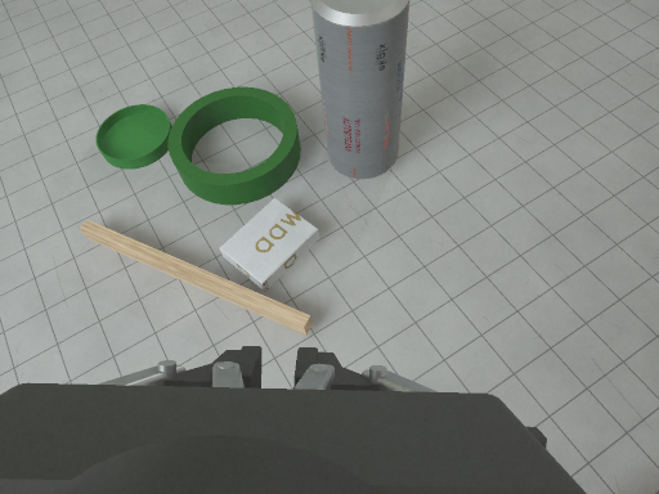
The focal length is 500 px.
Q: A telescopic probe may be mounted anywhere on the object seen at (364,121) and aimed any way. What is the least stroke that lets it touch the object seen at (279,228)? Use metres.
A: 0.050 m
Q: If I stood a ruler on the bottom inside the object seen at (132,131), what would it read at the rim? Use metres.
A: 0.008 m
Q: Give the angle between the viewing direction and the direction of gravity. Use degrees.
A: 30°
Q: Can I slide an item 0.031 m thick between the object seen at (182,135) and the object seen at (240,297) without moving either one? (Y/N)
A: Y
